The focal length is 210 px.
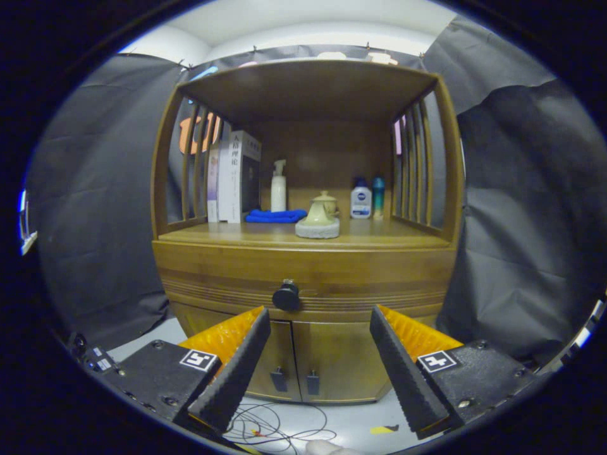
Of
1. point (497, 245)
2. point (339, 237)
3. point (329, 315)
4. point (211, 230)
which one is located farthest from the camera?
point (497, 245)

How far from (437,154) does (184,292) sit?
1.17 meters

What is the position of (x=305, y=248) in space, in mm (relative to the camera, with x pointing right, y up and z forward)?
(2, -36, 304)

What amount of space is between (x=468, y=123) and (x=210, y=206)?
1.22 m

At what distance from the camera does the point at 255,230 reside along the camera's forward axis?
1.342 ft

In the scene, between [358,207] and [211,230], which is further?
[358,207]

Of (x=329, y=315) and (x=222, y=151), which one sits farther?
(x=222, y=151)

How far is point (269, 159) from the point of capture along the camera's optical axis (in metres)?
0.64

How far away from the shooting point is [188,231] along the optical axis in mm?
398

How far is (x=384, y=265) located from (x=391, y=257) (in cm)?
1.7

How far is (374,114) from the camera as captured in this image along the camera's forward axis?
51.5 centimetres

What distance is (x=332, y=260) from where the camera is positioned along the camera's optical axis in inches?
11.62

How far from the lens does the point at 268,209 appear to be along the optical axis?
2.200 feet

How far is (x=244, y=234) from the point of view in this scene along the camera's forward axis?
37.3 centimetres

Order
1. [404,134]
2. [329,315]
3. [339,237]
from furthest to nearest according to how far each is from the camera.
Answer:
[404,134] > [339,237] > [329,315]

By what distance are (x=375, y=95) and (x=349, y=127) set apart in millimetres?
203

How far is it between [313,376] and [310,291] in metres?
0.26

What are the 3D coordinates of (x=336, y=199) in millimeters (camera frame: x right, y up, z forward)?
(91, 92, 579)

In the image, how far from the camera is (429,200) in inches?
14.38

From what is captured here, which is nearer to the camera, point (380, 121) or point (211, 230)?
point (211, 230)

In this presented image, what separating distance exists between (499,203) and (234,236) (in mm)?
968

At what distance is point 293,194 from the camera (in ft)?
2.15

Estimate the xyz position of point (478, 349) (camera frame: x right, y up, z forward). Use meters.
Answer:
(0.082, -0.067, 0.053)
